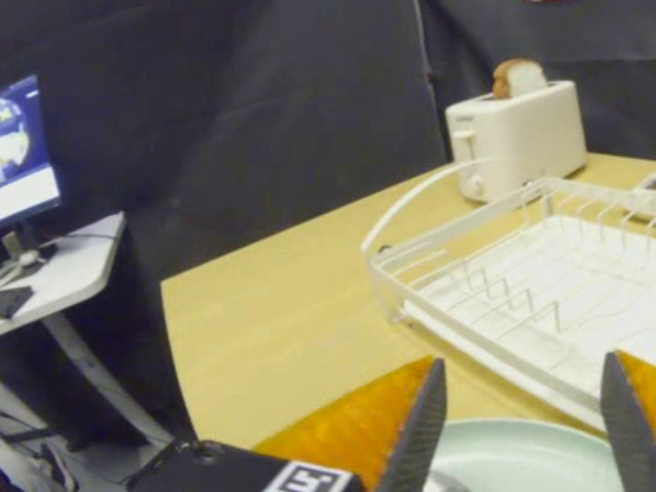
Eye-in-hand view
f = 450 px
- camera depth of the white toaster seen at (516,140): 533 millimetres
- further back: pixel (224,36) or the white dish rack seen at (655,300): pixel (224,36)
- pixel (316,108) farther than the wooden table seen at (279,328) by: 539 millimetres
